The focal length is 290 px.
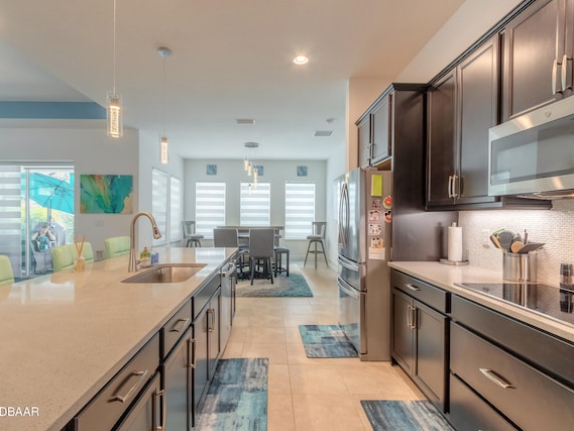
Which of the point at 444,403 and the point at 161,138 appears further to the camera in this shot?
the point at 161,138

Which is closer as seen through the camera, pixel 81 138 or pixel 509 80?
pixel 509 80

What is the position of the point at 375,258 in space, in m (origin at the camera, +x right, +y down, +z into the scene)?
(0.75, 0.37, 2.49)

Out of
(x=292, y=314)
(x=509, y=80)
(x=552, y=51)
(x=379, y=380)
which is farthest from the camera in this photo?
(x=292, y=314)

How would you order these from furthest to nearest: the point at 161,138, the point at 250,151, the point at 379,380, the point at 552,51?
the point at 250,151 → the point at 161,138 → the point at 379,380 → the point at 552,51

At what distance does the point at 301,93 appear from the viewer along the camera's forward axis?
359cm

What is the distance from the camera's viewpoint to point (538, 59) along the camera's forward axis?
1.47 meters

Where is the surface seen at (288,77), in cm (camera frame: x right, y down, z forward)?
(1, -151, 318)

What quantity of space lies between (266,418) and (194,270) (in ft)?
3.63

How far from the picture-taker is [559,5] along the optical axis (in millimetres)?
1357

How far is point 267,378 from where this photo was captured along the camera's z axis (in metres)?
2.24

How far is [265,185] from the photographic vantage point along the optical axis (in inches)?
308

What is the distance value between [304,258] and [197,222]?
3072 mm

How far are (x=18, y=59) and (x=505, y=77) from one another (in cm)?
491

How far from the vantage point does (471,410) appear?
150cm

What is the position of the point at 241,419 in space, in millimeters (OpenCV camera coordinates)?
(-280, 1248, 1774)

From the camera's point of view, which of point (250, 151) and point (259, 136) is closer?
point (259, 136)

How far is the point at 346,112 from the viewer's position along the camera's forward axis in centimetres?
335

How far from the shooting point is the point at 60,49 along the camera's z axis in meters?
2.64

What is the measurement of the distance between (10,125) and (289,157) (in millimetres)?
5445

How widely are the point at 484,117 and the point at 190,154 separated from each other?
6627 mm

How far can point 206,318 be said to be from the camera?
6.01 ft

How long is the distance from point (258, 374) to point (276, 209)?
578 cm
